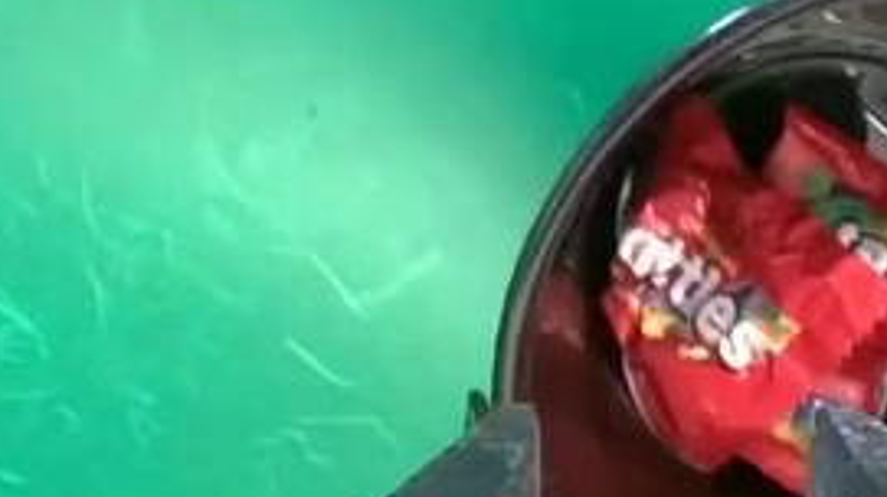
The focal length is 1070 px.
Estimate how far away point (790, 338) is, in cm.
23.8
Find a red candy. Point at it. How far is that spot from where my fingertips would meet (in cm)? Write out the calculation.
Where the fingertips would meet: pixel (707, 470), depth: about 10.9 cm
Red candy: pixel (787, 295), depth: about 23.6 cm
Forward = object depth - fingertip depth = 23.6 - 10.9 = 12.7 cm
Right of the fingertips: about 3.0 cm
Down from the fingertips: about -1.7 cm
Distance = sqrt(forward^2 + right^2 + down^2) = sqrt(12.7^2 + 3.0^2 + (-1.7)^2) = 13.2 cm
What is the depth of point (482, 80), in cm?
27.4
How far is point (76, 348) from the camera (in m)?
0.294
